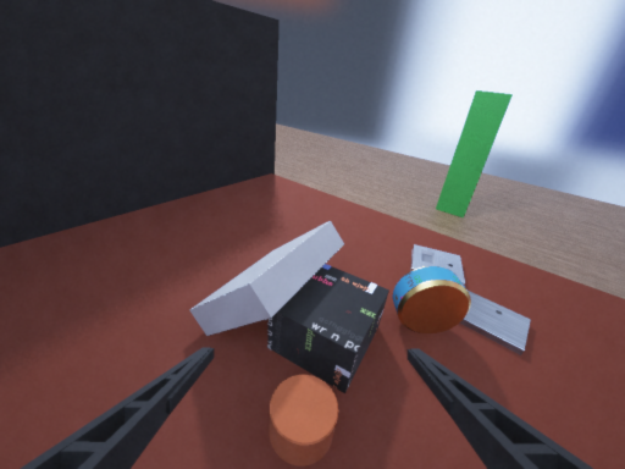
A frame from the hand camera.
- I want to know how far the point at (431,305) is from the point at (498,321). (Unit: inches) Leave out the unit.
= 5
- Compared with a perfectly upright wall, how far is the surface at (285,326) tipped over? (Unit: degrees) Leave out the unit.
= 0
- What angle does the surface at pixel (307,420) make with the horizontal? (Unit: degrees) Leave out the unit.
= 0
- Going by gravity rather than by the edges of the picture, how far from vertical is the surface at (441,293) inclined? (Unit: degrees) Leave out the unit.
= 0
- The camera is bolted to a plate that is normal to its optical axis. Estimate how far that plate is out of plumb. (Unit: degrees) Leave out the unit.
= 29
